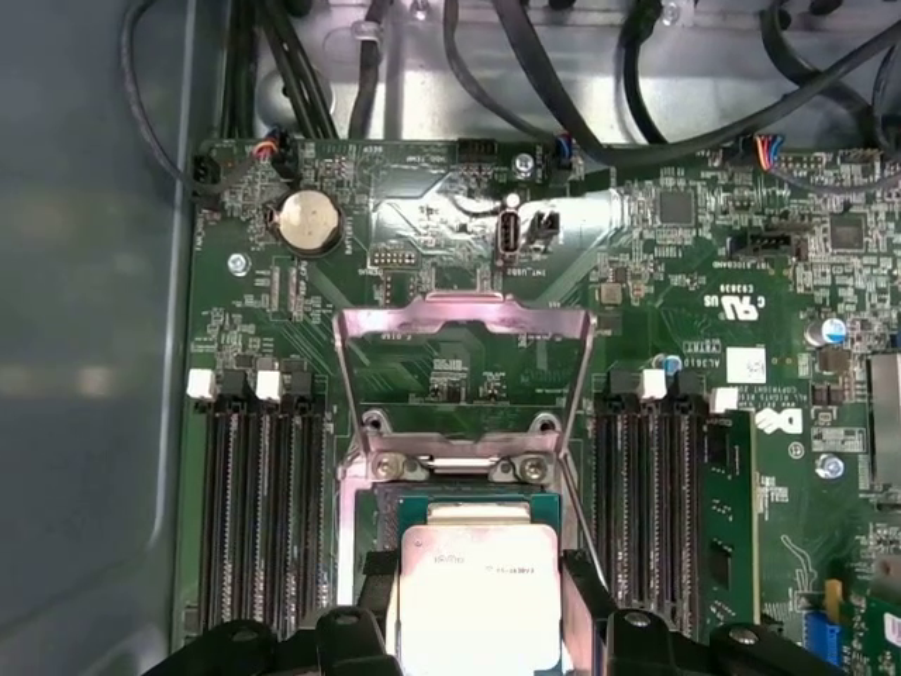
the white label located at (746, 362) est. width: 0.5 in
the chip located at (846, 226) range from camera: 7.4 in
